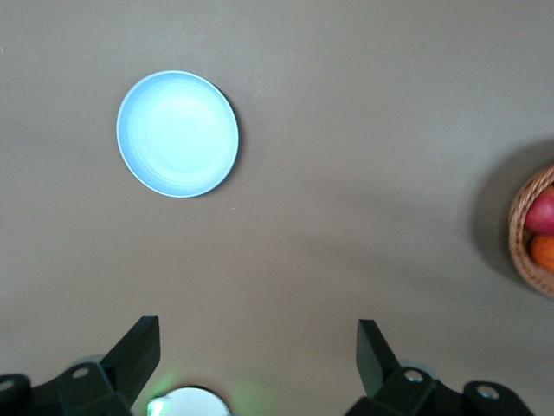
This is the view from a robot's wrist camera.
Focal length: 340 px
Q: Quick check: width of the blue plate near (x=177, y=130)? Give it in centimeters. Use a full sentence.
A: Measured across, the blue plate near (x=177, y=130) comes to 19.5 centimeters.
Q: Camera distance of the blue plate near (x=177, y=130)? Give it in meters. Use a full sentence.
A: In camera coordinates, the blue plate near (x=177, y=130) has a depth of 0.552 meters.
